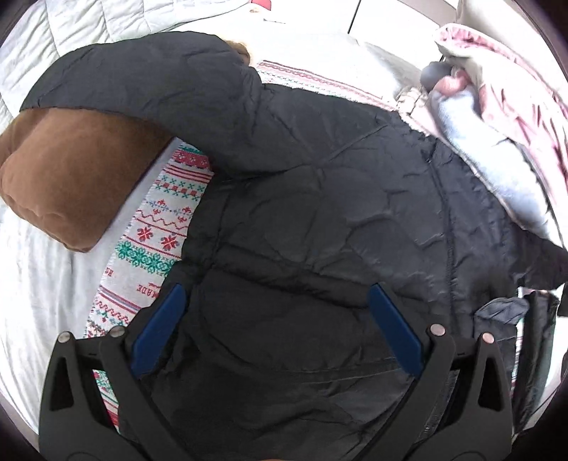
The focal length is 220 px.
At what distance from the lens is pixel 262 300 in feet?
0.496

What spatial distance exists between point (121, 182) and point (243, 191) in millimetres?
119

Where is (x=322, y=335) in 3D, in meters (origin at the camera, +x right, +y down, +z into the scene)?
(0.034, 0.082, 0.146)

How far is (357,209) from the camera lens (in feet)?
0.668

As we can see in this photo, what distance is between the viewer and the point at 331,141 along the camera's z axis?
0.794 feet

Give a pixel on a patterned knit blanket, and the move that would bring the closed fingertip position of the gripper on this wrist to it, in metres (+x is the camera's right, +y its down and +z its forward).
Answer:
(159, 227), offset (-0.109, -0.033, 0.052)

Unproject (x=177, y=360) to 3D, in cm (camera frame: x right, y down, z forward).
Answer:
(-7.2, 9.7, 12.3)

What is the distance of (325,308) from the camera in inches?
6.14

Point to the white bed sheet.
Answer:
(35,283)

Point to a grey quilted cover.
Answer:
(88, 25)

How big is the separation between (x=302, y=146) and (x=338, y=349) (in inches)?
7.85

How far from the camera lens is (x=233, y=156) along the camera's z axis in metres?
0.191

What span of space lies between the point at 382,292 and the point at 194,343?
0.126 metres

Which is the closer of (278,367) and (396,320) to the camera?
(396,320)

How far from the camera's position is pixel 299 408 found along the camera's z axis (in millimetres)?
116

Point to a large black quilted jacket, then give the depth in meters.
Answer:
[319, 198], 0.200 meters

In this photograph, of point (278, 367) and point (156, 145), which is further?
point (156, 145)

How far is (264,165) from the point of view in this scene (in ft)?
0.655

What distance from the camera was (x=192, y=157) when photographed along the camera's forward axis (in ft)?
0.740

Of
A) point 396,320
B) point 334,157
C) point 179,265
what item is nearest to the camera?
point 396,320

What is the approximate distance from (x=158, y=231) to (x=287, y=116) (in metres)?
0.194

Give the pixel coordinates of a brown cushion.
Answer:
[67,177]
